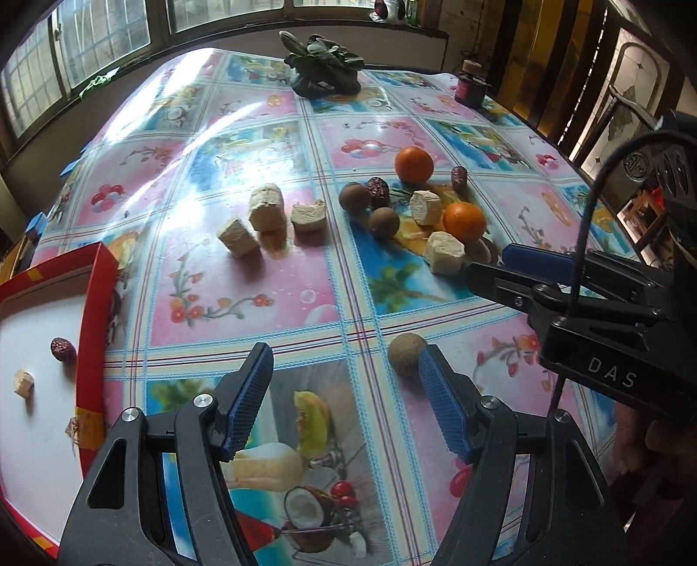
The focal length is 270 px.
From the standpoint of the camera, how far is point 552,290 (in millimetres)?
91

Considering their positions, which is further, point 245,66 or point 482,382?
point 245,66

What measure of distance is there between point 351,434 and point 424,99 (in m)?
0.495

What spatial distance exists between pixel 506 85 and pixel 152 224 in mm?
1574

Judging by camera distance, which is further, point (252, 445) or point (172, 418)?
point (252, 445)

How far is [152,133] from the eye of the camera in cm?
24.5

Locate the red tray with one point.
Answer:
(89, 314)

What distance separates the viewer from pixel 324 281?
0.559ft

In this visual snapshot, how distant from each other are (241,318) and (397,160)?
0.179m

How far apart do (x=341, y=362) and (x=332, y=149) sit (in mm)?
214

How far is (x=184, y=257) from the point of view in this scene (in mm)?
176

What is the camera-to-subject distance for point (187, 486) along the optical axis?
41mm

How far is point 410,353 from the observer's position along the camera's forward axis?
5.12 inches

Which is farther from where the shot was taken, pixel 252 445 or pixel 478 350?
pixel 478 350

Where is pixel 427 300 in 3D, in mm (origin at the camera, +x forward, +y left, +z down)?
(167, -53, 10)

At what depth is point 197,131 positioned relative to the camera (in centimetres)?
27.8

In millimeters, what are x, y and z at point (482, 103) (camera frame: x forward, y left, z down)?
(379, -264, -348)

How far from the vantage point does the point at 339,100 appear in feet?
1.113
